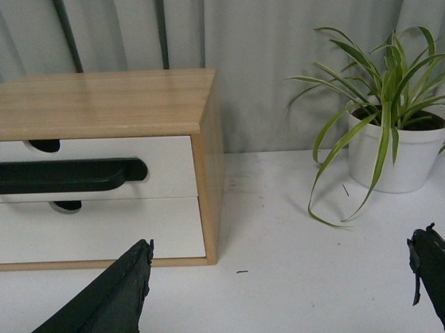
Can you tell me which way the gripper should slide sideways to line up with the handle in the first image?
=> left
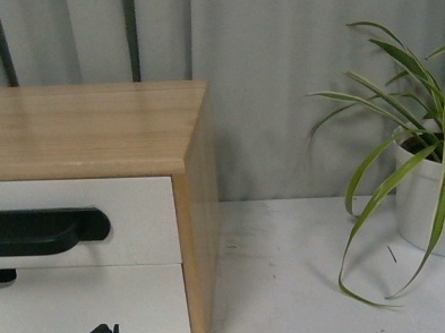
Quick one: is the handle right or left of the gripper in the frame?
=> left
